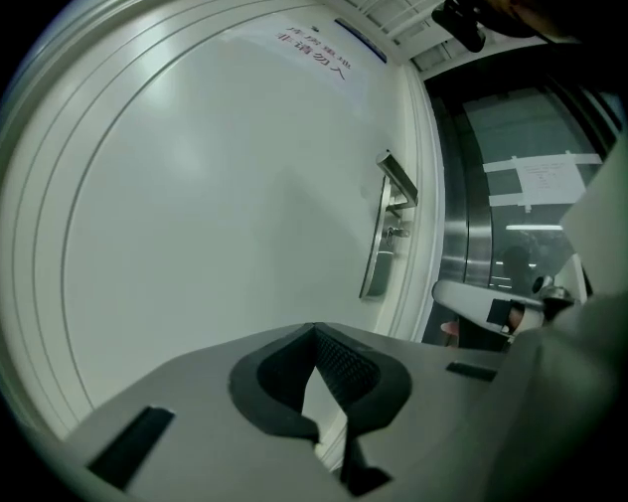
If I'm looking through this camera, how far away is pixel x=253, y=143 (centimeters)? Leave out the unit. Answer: 15.3
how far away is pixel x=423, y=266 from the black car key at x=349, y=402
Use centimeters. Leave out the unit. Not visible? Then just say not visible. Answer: not visible
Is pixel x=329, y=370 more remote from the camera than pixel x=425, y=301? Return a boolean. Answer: false
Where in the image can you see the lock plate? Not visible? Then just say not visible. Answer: x=378, y=258
